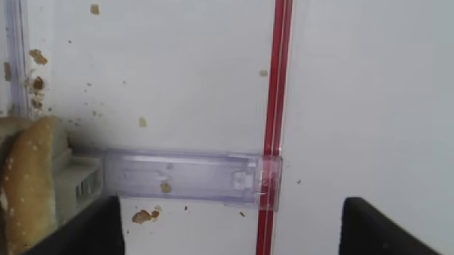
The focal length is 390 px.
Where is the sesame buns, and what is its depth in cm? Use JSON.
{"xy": [16, 179], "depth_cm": 18.1}
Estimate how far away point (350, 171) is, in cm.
26.1
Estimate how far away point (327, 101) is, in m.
0.250
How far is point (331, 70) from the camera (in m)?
0.245
